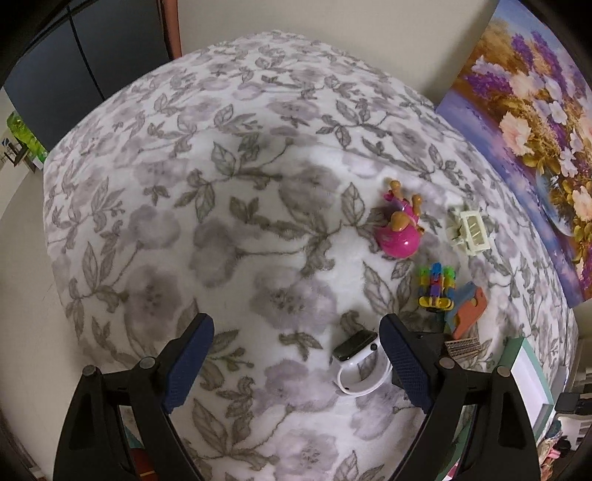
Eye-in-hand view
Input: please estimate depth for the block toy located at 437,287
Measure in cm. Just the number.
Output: 17.3
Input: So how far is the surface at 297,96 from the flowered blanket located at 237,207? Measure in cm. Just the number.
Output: 21.1
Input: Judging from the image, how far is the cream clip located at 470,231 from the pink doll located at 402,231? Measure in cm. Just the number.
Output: 12.4
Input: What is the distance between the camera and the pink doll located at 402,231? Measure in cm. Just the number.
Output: 18.4
